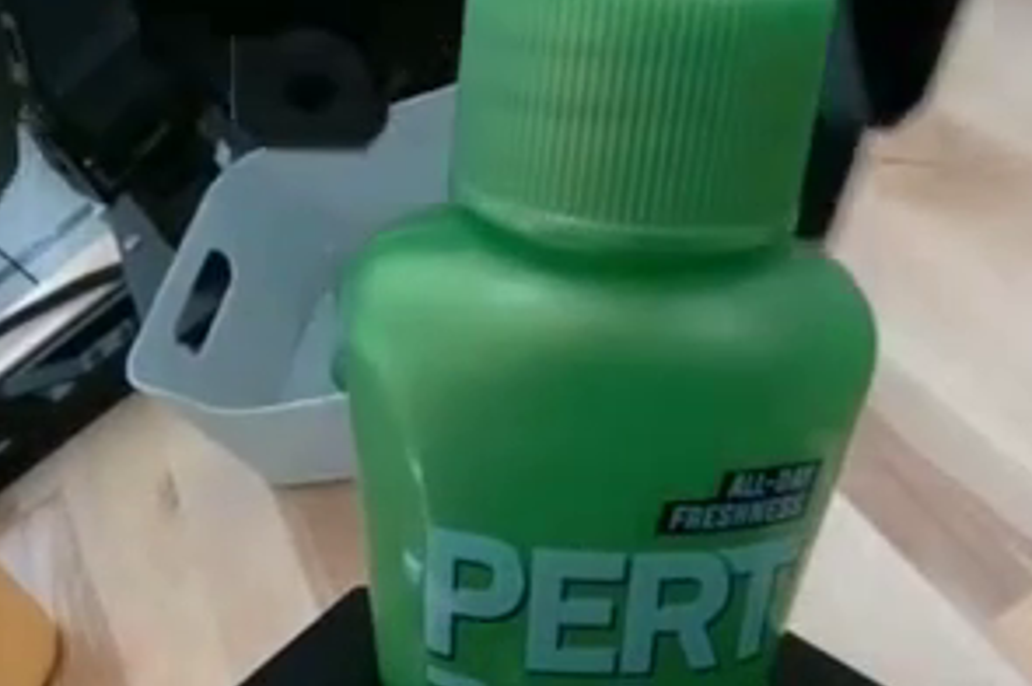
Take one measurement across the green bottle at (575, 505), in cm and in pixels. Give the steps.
Real size ≈ 3.0 cm
Opposite edges: (365, 505), (823, 505)
Size in the image = 823 − 365 = 458 px
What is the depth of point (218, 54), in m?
0.162
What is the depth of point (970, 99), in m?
0.428
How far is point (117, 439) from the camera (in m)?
0.588
